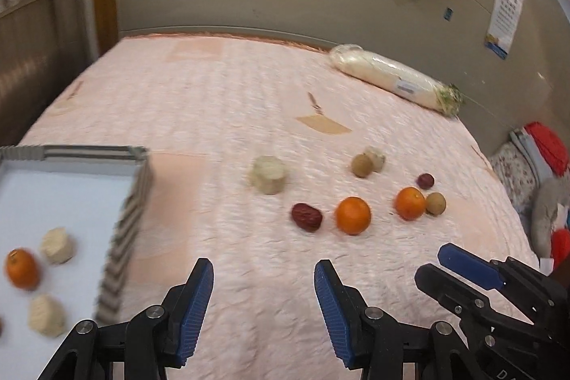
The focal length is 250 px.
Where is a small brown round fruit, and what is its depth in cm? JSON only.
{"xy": [437, 204], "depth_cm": 22.9}
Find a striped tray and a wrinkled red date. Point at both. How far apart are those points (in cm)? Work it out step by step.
Striped tray: pixel (99, 173), depth ≈ 19.8 cm
Wrinkled red date: pixel (307, 217), depth ≈ 19.6 cm
Gap in the image plane ≈ 19.5 cm
Depth gap = 19.8 - 19.6 = 0.2 cm
Distance = √(gap in the image plane² + depth gap²) = √(19.5² + 0.2²) = 19.5 cm
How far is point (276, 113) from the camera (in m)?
0.301
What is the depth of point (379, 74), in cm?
39.1
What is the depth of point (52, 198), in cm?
17.6
